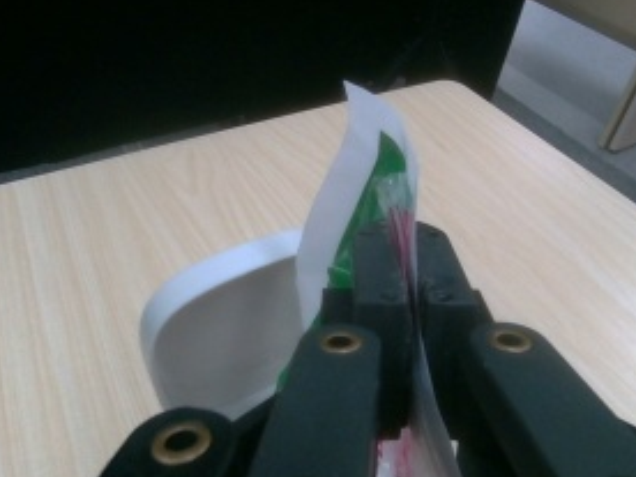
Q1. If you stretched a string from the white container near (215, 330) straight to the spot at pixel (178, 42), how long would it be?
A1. 82.5 centimeters

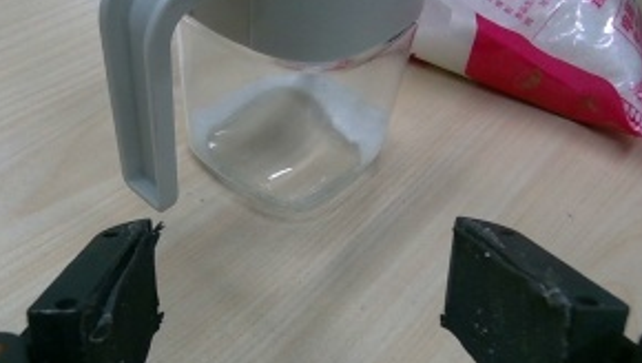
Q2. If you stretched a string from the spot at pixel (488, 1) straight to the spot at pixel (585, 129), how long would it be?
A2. 7.8 centimeters

